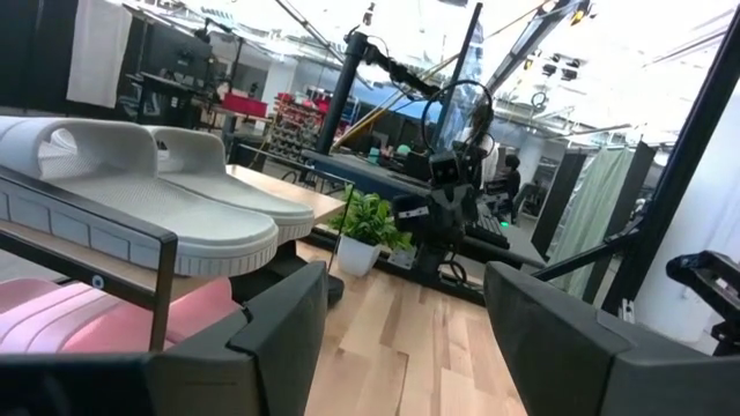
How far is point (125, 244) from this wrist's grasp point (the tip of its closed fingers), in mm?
190

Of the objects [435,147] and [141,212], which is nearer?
[141,212]

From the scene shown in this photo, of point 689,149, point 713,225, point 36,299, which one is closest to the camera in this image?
point 36,299

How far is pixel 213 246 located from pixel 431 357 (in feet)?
1.310

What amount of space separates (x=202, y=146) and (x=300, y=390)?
35.5 cm

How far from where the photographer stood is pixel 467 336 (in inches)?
24.43

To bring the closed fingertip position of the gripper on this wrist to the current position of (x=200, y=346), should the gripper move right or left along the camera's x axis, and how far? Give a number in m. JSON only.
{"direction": "left", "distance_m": 0.038}

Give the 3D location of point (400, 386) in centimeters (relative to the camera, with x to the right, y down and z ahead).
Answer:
(3.3, 20.8, 44.5)

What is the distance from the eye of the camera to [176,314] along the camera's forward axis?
0.389 metres

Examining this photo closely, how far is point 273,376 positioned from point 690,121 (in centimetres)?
83.7

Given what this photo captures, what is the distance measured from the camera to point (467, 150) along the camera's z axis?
0.605m

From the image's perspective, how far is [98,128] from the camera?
10.67 inches

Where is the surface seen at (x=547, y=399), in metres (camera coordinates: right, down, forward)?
(0.035, 0.038, 0.075)

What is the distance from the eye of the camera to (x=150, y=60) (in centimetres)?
409.4

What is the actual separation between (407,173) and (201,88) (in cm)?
394.4

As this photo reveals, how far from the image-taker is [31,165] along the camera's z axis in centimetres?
22.7

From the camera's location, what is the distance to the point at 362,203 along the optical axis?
0.719 metres

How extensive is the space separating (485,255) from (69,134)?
971mm

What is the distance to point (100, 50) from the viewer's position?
13.280 feet

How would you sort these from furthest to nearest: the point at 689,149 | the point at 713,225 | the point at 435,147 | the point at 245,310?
the point at 713,225
the point at 435,147
the point at 689,149
the point at 245,310

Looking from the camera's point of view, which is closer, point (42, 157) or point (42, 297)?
point (42, 157)

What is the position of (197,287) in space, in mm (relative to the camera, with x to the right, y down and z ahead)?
(-115, 49, 243)

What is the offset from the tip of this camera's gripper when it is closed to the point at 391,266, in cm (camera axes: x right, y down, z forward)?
(2.9, 9.8, 69.3)

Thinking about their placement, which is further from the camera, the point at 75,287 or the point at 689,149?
the point at 689,149

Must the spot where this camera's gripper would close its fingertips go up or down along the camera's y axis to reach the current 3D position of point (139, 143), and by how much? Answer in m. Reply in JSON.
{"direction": "up", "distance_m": 0.074}

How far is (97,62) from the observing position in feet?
13.328

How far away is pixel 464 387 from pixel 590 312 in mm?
462
